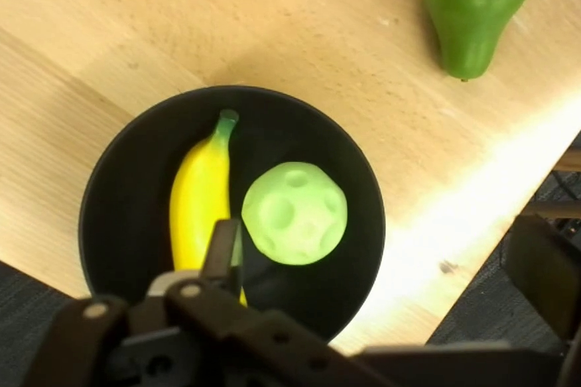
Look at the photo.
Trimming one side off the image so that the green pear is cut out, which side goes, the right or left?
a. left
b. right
b.

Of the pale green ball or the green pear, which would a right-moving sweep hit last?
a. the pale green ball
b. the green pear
b.

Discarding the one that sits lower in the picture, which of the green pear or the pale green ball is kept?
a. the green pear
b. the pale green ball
a.

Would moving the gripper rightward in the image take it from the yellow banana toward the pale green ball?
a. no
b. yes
b.

